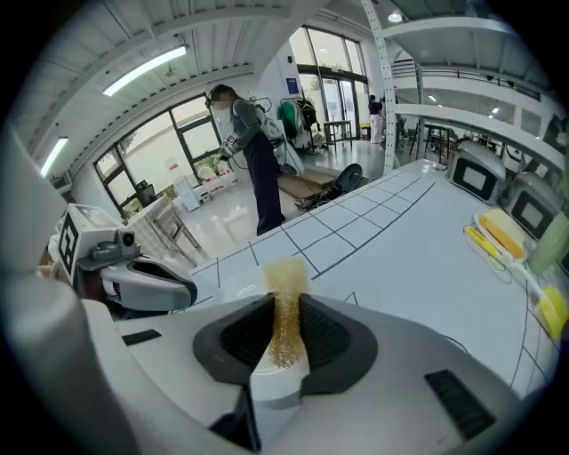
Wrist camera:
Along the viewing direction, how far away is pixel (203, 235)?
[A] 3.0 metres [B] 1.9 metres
B
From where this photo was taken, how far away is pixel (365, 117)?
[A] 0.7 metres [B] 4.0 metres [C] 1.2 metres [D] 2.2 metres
B
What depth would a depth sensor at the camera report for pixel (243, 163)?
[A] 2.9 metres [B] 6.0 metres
A
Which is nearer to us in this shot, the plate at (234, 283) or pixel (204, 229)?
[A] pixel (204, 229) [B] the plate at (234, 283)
B
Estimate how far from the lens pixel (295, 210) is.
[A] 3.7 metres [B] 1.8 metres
B
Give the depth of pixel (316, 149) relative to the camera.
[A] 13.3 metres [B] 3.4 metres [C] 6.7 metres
B
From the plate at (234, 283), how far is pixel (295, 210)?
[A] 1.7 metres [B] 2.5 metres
A
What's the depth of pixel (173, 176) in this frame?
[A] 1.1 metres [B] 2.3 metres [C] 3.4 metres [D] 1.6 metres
B
